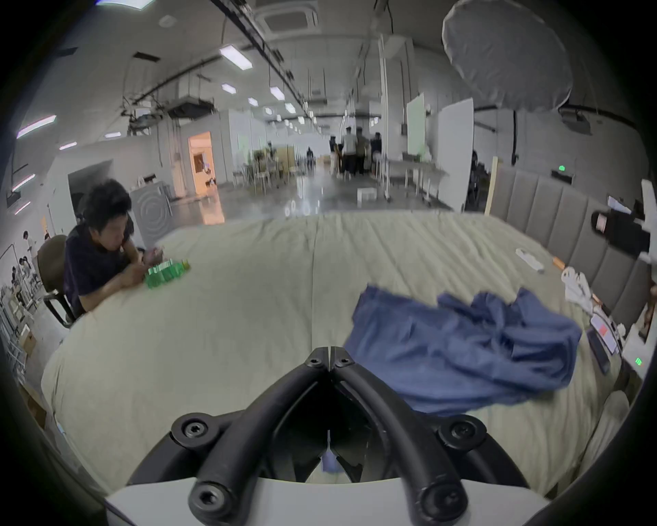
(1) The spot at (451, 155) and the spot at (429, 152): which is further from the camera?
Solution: spot at (429, 152)
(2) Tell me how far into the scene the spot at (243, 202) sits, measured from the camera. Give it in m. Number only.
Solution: 3.93
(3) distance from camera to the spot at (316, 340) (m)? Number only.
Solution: 0.31
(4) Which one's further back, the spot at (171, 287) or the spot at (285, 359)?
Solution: spot at (171, 287)
